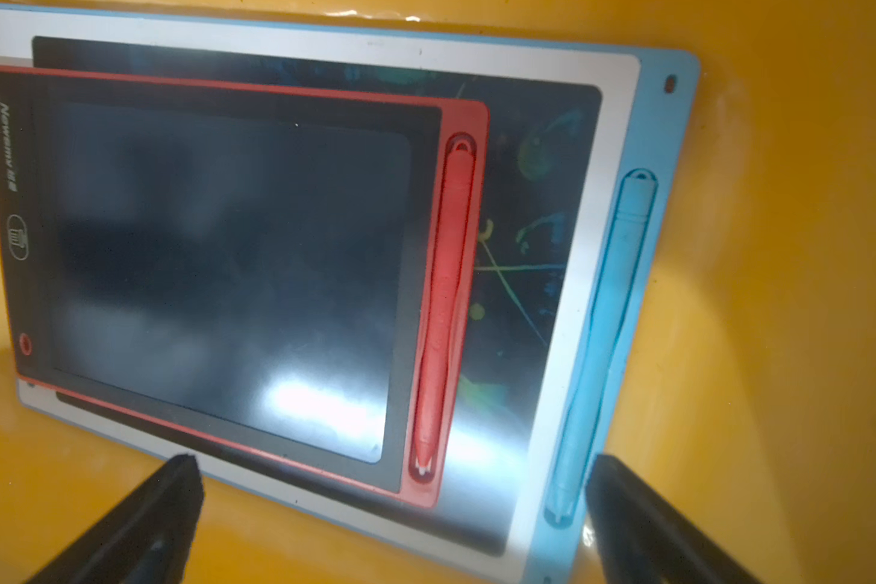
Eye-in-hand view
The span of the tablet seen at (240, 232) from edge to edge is 13.2 cm.
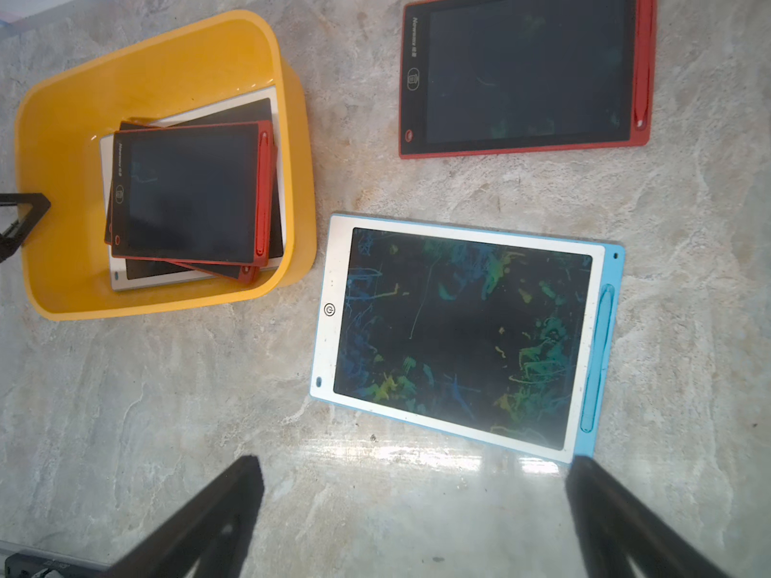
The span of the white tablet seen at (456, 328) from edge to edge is 18.8 cm.
